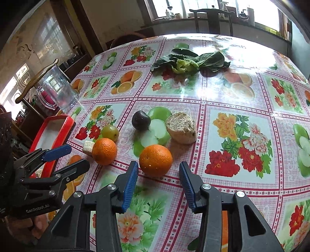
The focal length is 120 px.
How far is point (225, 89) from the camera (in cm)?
17.4
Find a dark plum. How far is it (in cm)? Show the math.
Pixel: (141, 120)
Edges: (133, 114), (148, 128)
Size in the image = √((148 − 133)² + (128 − 114)²) = 21 px
Physical size ≈ 2.9 cm
Depth = focal length × physical size / size in the image = 120 × 2.9 / 21 = 16.6 cm
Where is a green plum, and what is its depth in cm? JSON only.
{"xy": [110, 132], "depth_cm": 16.0}
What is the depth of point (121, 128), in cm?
18.7
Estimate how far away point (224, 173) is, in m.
0.111
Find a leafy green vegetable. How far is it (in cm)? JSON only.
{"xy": [186, 63], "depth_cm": 19.5}
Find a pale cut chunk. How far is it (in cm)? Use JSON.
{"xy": [88, 148], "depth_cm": 15.3}
